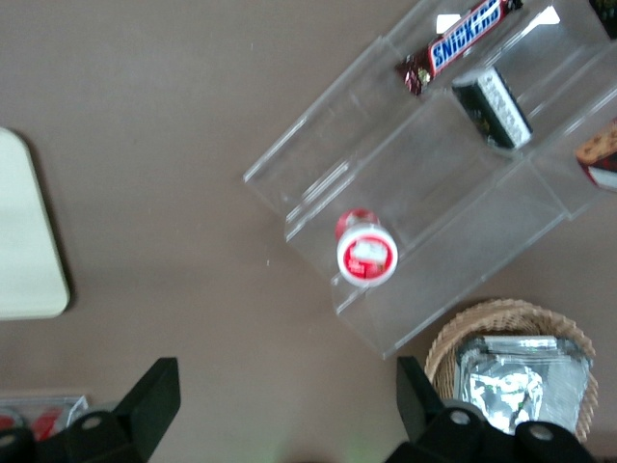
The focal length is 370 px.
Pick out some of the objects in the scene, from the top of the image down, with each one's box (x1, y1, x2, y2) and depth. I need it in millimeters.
1. Snickers candy bar: [396, 0, 523, 95]; 407 mm
2. white plastic board: [0, 128, 69, 319]; 533 mm
3. white and red bottle: [335, 208, 398, 287]; 337 mm
4. woven wicker basket: [425, 300, 598, 442]; 504 mm
5. silver foil packet: [454, 337, 591, 434]; 507 mm
6. clear plastic tray: [0, 395, 89, 441]; 580 mm

